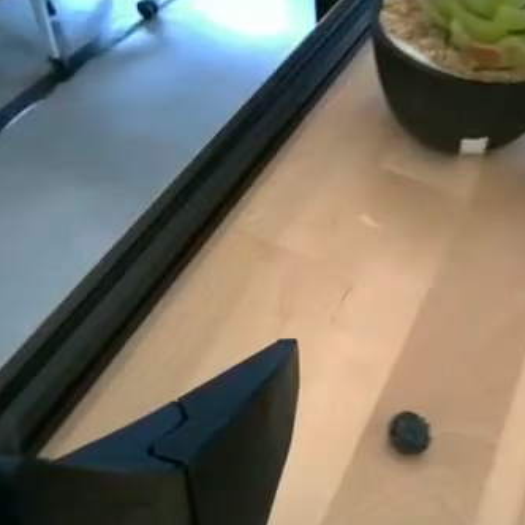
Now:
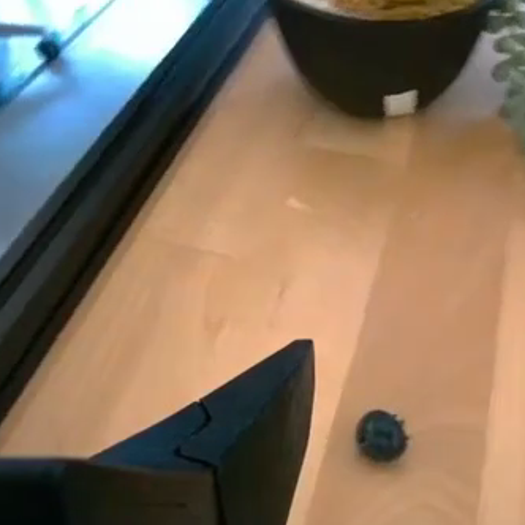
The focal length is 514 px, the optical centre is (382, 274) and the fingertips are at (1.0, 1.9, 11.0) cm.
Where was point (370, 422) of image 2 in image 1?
[402, 420]
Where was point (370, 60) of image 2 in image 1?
[453, 108]
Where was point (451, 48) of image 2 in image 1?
out of view
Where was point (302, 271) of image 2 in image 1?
[365, 279]
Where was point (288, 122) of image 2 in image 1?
[371, 144]
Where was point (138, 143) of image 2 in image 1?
[245, 146]
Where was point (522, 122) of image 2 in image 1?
out of view
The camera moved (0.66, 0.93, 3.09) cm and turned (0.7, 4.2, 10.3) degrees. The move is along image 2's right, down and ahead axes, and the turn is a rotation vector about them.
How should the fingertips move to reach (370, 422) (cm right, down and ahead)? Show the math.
In image 1: (402, 420)
Lens distortion: small
Corrected for the turn = (402, 420) rotated by (-0.7, -4.2, -10.3) degrees = (391, 424)
Disparity in x = 391 - 370 = 21 px
Pixels from centre = 391 - 382 = 9 px
Depth = (focal length * move right - pixels from centre * move ahead) / disparity = (514 * 0.66 - 9 * 3.09) / 21 = (339.24 - 27.81) / 21 = 311.43 / 21 = 14.8 cm
Right of the camera = (x - centre x) * depth / focal length = (370 - 382) * 14.8 / 514 = -0.3 cm
Down from the camera = (y - centre y) * depth / focal length = (422 - 274) * 14.8 / 514 = 4.3 cm
Offset = (right, down, depth) - fingertips = (-0.3, 4.3, 14.8) - (1.0, 1.9, 11.0) = (-1.3, 2.4, 3.8) cm
Is that point where the fingertips would close? no
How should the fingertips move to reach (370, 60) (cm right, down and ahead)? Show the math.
In image 1: (453, 108)
Lens distortion: small
Corrected for the turn = (453, 108) rotated by (-0.7, -4.2, -10.3) degrees = (385, 109)
Disparity in y = 109 - 60 = 49 px
Pixels from centre = 109 - 274 = -165 px
Depth = (focal length * move down - pixels from centre * move ahead) / disparity = (514 * 0.93 - (-165) * 3.09) / 49 = (478.02 - (-509.85)) / 49 = 987.87 / 49 = 20.2 cm
Right of the camera = (x - centre x) * depth / focal length = (370 - 382) * 20.2 / 514 = -0.5 cm
Down from the camera = (y - centre y) * depth / focal length = (60 - 274) * 20.2 / 514 = -8.4 cm
Offset = (right, down, depth) - fingertips = (-0.5, -8.4, 20.2) - (1.0, 1.9, 11.0) = (-1.5, -10.3, 9.2) cm
Is that point where the fingertips would close? no
